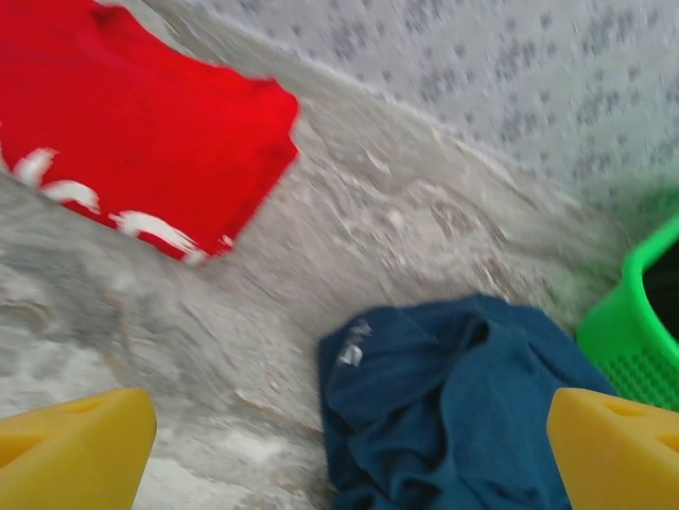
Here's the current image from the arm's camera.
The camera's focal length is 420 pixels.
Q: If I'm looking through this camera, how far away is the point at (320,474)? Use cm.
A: As far as I can tell, the point at (320,474) is 25.7 cm from the camera.
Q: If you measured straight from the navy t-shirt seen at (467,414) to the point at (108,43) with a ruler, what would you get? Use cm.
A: The vector from the navy t-shirt seen at (467,414) to the point at (108,43) has a length of 36.2 cm.
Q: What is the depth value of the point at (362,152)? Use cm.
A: Relative to the camera, the point at (362,152) sits at a depth of 42.8 cm.
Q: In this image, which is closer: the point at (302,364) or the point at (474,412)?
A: When the point at (302,364) and the point at (474,412) are compared by distance to the camera, the closer is the point at (474,412).
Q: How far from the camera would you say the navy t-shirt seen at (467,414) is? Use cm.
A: In this image, the depth of the navy t-shirt seen at (467,414) is roughly 23.2 cm.
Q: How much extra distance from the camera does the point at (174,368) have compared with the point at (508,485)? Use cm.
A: The distance from the camera to the point at (174,368) minus the distance to the point at (508,485) comes out to 3.4 cm.
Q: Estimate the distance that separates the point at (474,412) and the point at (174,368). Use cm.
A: The point at (474,412) and the point at (174,368) are 18.1 cm apart.
